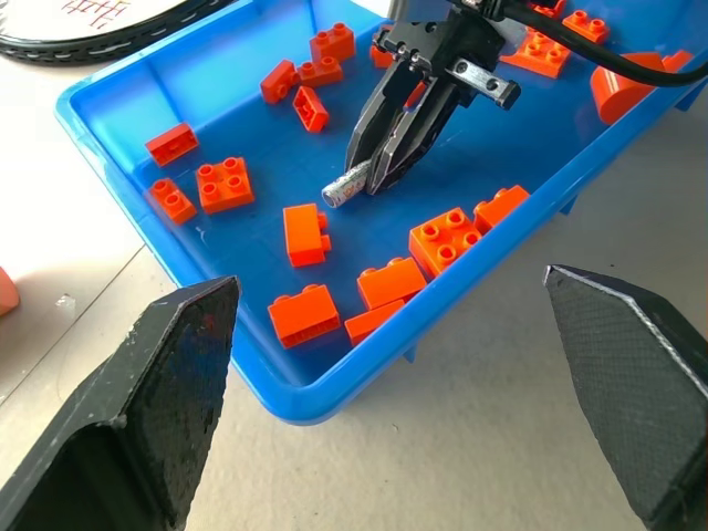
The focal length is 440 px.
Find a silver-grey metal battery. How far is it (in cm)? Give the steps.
Pixel: (337, 193)
Endpoints: (324, 202), (368, 171)
Span in the image = √((368 - 324)² + (202 - 171)²) = 54 px
Real span ≈ 3.0 cm
Depth = focal length × real span / span in the image = 440 × 3.0 / 54 = 24.4 cm
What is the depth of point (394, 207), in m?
0.240
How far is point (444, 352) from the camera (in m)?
0.197
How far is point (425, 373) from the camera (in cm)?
19.3
